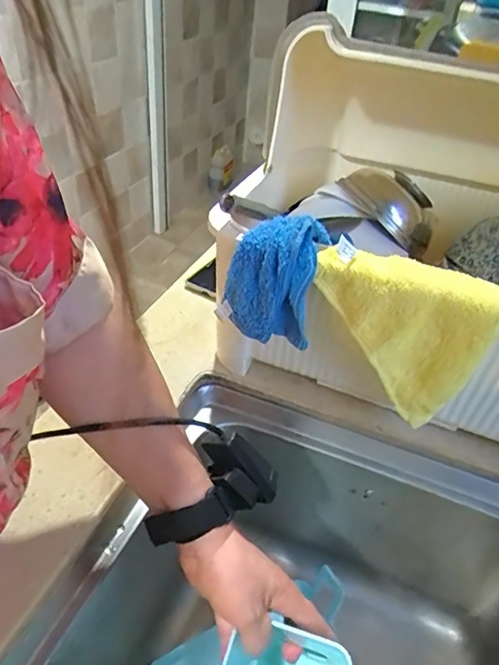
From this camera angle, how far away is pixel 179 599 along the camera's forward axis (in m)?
0.56

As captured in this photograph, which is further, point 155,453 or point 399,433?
point 399,433

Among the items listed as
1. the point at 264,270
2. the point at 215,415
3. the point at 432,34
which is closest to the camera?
the point at 264,270

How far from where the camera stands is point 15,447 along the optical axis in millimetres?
259

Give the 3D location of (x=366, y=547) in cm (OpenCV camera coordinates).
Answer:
(13.6, 25.2, 57.8)

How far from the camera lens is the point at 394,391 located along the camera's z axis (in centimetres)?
44.9

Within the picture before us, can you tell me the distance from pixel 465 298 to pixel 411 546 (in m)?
0.31

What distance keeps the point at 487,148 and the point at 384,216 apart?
137mm

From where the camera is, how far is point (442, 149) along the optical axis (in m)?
0.60

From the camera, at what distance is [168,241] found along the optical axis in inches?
95.29

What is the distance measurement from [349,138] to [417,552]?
53.1 centimetres

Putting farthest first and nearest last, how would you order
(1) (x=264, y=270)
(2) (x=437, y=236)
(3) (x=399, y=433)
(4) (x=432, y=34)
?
1. (4) (x=432, y=34)
2. (2) (x=437, y=236)
3. (3) (x=399, y=433)
4. (1) (x=264, y=270)

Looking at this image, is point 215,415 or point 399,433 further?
point 215,415

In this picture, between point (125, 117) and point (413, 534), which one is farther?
point (125, 117)

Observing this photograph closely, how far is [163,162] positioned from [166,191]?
0.541ft

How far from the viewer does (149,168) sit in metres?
2.31

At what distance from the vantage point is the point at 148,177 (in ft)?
7.83

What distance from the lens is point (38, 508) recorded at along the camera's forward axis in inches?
16.45

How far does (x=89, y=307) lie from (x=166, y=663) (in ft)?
1.36

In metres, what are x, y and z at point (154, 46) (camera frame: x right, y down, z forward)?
(-0.391, -1.177, 2.037)

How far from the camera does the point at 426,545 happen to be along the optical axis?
532 mm

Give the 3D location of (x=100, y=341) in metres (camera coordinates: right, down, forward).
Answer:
(-0.104, 0.007, 0.346)

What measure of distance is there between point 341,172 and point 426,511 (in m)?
0.43
